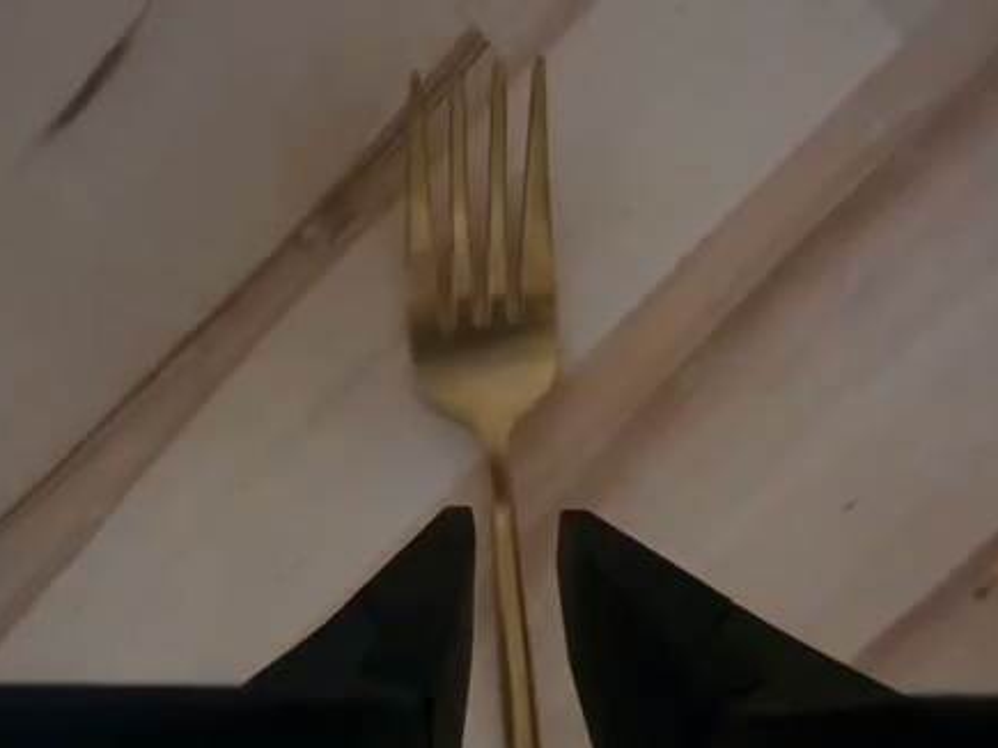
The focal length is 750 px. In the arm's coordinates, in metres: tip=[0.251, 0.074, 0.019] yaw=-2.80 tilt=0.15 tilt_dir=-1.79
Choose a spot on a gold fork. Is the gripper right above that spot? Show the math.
Gold fork: at (482, 345)
Where the gripper would land: (500, 484)
Offset right in the image ≈ -0.004 m
Offset up in the image ≈ 0.027 m
Image right, in the arm's axes = (cos(yaw), sin(yaw)) = (cos(-2.80), sin(-2.80)) = (-0.942, -0.335)
Image up, in the arm's axes = (-sin(yaw), cos(yaw)) = (0.335, -0.942)
Move = offset right × image right + offset up × image up = -0.004 × (-0.942, -0.335) + 0.027 × (0.335, -0.942) = (0.013, -0.024) m
New position = tip + move = (0.251, 0.074) + (0.013, -0.024) = (0.264, 0.050) m
Distance to move = √(0.013² + (-0.024)²) = 0.027 m
Lined up (within 0.02 m)? 0.027 ≥ 0.02, so no
